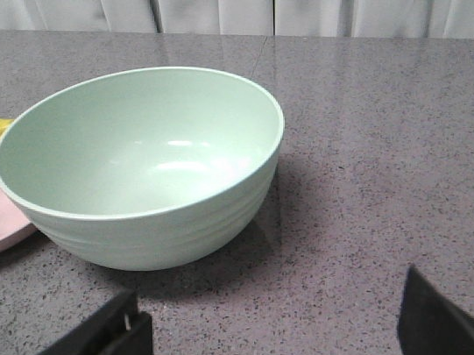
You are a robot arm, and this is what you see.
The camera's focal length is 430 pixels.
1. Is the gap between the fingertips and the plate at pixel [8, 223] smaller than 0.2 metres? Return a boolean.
false
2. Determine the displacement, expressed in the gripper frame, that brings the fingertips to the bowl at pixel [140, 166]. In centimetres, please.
11.7 centimetres left, 3.9 centimetres down and 28.1 centimetres forward
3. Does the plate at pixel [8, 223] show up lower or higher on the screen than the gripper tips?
higher
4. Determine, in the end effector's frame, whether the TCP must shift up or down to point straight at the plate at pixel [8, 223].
down
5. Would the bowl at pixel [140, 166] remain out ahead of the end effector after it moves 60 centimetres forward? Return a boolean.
false
